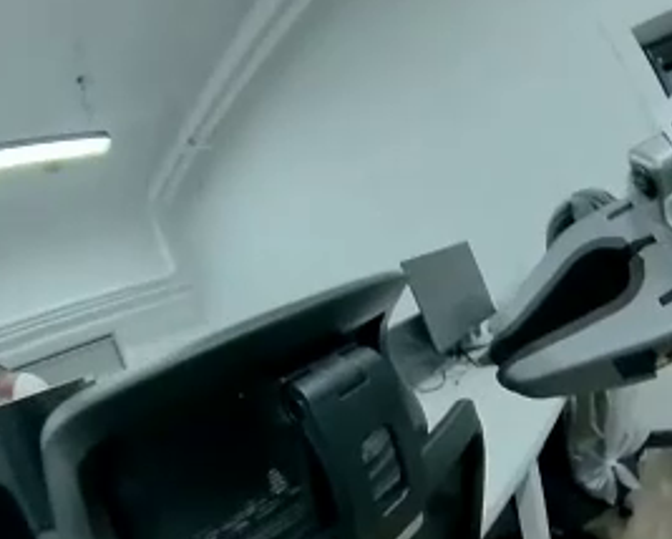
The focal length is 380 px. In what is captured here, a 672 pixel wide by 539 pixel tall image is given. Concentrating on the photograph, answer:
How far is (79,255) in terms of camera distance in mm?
3245

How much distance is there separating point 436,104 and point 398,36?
469 mm

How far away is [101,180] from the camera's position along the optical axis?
3.573m

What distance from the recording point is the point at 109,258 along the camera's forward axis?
11.275 ft

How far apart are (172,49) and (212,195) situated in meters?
1.343

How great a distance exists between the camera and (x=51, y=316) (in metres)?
2.748

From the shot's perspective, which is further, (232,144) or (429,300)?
(232,144)

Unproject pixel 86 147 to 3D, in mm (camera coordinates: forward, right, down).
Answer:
(2369, -1697, -938)

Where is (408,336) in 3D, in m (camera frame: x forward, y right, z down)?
(1.414, 0.278, 0.244)

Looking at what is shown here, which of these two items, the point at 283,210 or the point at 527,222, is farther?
the point at 283,210

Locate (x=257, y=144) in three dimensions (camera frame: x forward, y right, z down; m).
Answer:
(3.051, -0.606, -1.018)

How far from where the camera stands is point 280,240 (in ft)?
10.152

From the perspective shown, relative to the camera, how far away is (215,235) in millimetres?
3699

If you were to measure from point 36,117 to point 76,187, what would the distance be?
3.290 ft

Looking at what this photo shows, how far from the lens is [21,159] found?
2.072 m

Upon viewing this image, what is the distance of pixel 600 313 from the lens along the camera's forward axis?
0.543 feet

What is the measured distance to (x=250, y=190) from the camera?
3.225m

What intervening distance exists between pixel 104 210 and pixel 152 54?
1.663m

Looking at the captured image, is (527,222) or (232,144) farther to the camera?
(232,144)

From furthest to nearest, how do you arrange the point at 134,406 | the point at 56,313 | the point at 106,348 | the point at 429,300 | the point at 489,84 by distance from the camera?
the point at 106,348 > the point at 56,313 > the point at 489,84 > the point at 429,300 > the point at 134,406

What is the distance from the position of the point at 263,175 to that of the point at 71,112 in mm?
1692

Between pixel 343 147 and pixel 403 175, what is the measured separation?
0.482 m

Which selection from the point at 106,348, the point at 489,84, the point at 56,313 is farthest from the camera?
the point at 106,348
